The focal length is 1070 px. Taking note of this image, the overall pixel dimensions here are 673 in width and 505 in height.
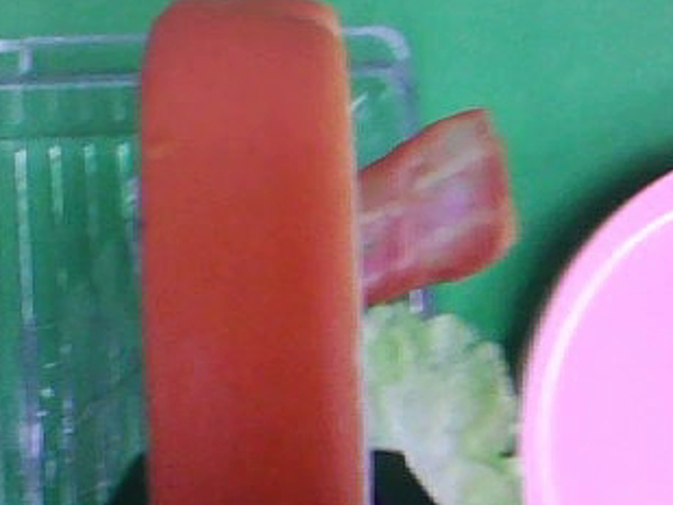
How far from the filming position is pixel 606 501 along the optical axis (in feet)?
1.228

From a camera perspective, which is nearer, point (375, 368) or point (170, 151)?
point (170, 151)

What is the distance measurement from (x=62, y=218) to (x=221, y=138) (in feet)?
0.856

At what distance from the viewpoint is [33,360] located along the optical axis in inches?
12.96

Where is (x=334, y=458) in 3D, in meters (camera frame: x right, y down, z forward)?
(0.000, 0.017, 0.087)

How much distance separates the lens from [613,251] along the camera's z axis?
0.371 m

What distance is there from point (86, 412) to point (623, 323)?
184mm

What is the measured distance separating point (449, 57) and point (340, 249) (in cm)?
30.0

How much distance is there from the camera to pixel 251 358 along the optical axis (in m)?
0.086

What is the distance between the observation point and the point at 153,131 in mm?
87

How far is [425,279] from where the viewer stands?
31.2cm

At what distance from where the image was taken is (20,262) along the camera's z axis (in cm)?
33.1

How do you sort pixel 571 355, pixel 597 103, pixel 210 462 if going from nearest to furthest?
1. pixel 210 462
2. pixel 571 355
3. pixel 597 103

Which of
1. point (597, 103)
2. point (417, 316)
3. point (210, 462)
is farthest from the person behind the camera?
point (597, 103)

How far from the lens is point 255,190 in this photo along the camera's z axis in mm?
87

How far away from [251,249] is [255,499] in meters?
0.020

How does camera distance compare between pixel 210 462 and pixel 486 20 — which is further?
pixel 486 20

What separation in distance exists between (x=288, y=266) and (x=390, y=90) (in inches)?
9.60

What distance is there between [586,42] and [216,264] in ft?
1.091

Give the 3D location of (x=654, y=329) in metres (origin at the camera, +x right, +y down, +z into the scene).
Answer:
(0.110, 0.027, 0.383)

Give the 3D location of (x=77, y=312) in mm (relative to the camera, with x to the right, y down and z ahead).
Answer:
(-82, 19, 335)

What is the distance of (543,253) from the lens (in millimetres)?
381
